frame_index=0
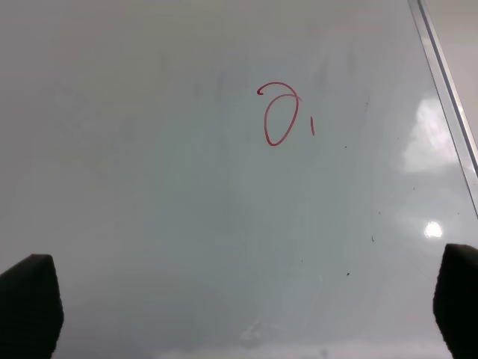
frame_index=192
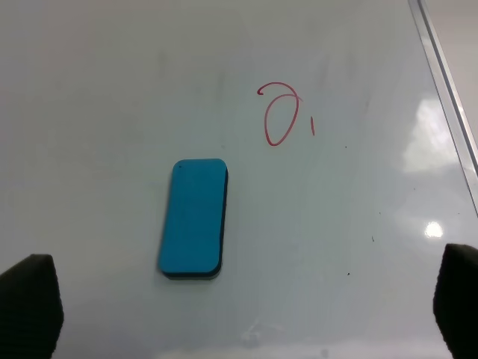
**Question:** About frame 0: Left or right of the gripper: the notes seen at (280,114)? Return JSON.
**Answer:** {"result": "right"}

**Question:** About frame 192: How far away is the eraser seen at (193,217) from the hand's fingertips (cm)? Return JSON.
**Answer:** {"result_cm": 27.7}

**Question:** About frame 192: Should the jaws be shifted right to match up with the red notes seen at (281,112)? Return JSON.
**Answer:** {"result": true}

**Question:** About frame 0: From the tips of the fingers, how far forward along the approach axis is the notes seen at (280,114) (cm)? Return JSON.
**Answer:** {"result_cm": 35.2}

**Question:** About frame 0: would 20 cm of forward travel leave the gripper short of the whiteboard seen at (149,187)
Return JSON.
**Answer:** {"result": true}

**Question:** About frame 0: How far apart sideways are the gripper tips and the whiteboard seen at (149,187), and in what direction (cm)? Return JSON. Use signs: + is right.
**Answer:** {"right_cm": -8.8}

